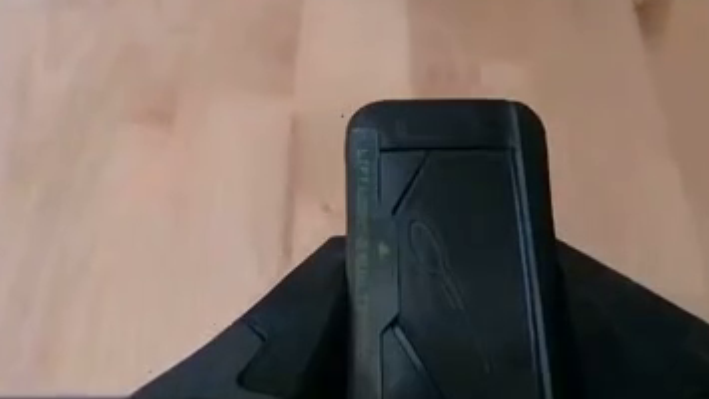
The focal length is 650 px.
Q1. Which has the larger distance to the camera, the spot at (288, 186) or the spot at (488, 260)?
A1. the spot at (288, 186)

Q2. Need depth of the spot at (364, 72) from the camera. Answer in inches. Roughly is fine.
A2. 10 inches

Q3. The spot at (336, 162) vs the spot at (676, 382): is the first one nearer the camera?
A3. no

Q4. How far is the spot at (662, 4) from where the picture was taken, in inches? Roughly is fine.
A4. 10 inches

